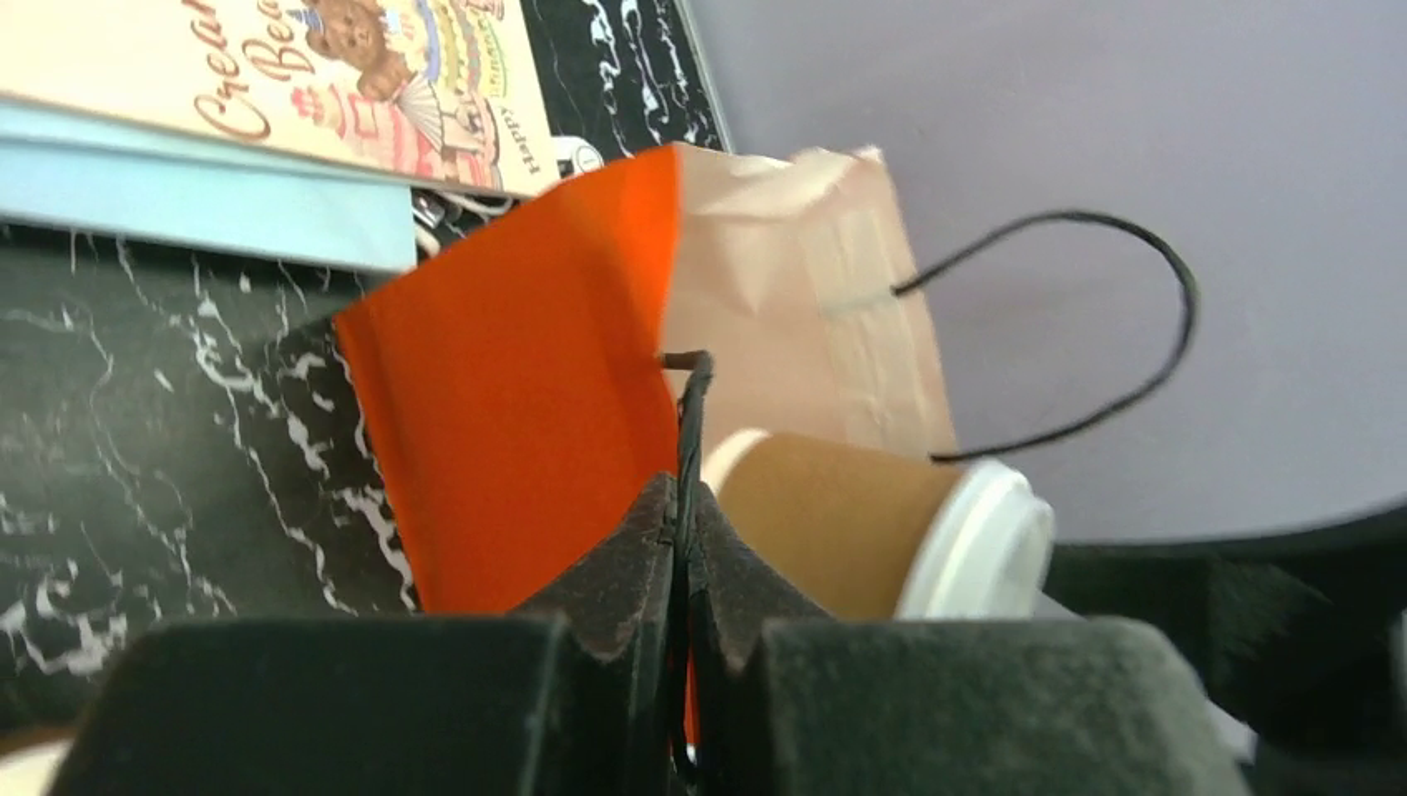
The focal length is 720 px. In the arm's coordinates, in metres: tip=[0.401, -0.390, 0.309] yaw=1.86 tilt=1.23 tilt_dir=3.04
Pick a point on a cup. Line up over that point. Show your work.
Cup: at (838, 518)
Spot straight below the gripper: (252, 513)
Offset right in the image: about 0.077 m
Offset up in the image: about -0.005 m
Image right, in the arm's axes = (cos(yaw), sin(yaw)) = (cos(1.86), sin(1.86)) = (-0.285, 0.958)
Image up, in the arm's axes = (-sin(yaw), cos(yaw)) = (-0.958, -0.285)
Move = offset right * image right + offset up * image up = 0.077 * (-0.285, 0.958) + (-0.005) * (-0.958, -0.285) = (-0.017, 0.075) m
Goal = tip + move = (0.401, -0.390) + (-0.017, 0.075) = (0.384, -0.315) m
Distance to move = sqrt((-0.017)^2 + 0.075^2) = 0.077 m
Already lined up (within 0.02 m)? 0.077 >= 0.02, so no
